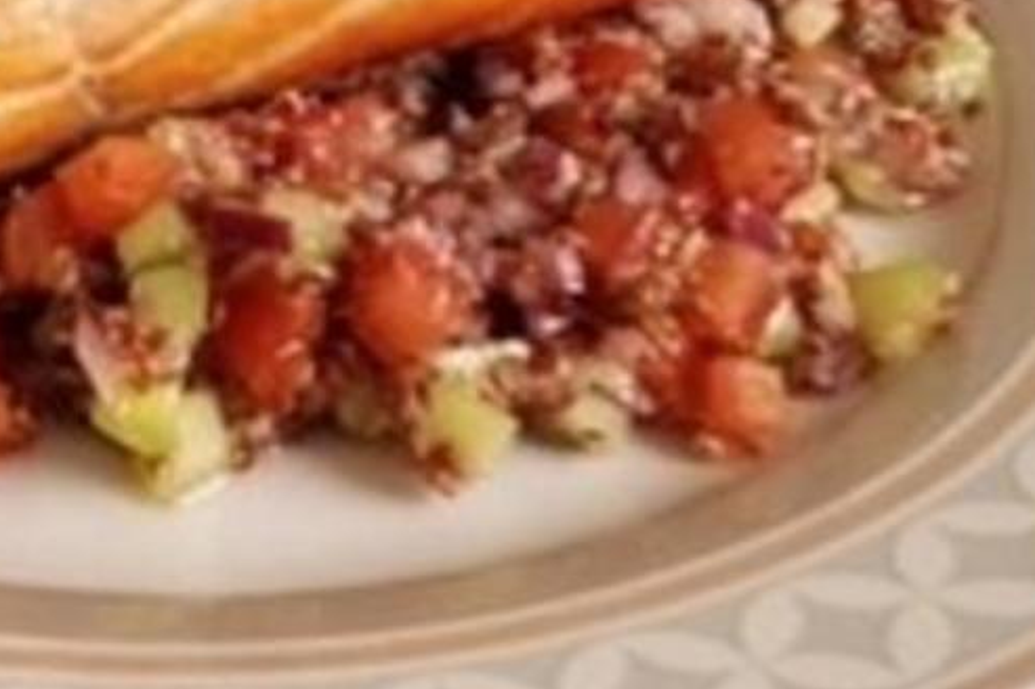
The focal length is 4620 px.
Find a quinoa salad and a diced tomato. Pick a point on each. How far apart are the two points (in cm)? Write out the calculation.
Quinoa salad: at (448, 242), depth: about 50.0 cm
Diced tomato: at (265, 337), depth: about 48.9 cm
Gap in the image plane: about 2.2 cm
Depth gap = 50.0 - 48.9 = 1.1 cm
Total distance = sqrt(gap in the image plane^2 + depth gap^2) = sqrt(2.2^2 + 1.1^2) = 2.5 cm
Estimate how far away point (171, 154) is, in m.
0.507
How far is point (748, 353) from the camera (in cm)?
49.9
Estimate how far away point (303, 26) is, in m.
0.524
